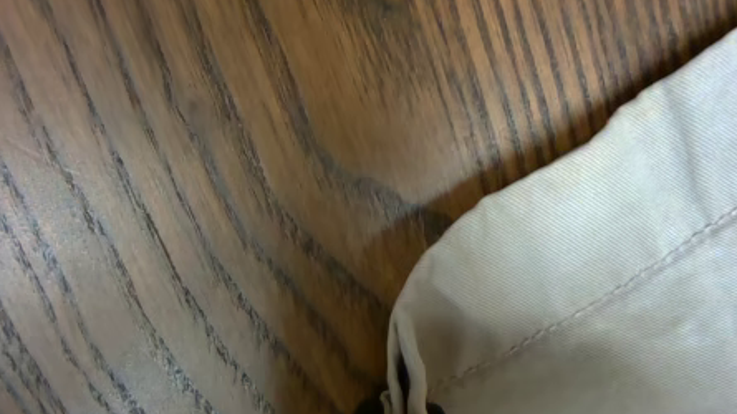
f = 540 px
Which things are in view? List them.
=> Off-white fabric, wooden surface
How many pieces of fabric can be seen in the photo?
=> There is one piece of fabric.
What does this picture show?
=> A pale, off-white piece of fabric with a stitched seam lies on a brown wooden surface with dark grain lines.
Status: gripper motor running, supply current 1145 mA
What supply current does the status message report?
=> 1145 mA
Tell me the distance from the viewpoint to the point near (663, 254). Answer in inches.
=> approximately 3.6 in
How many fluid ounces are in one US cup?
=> 8 fluid ounces
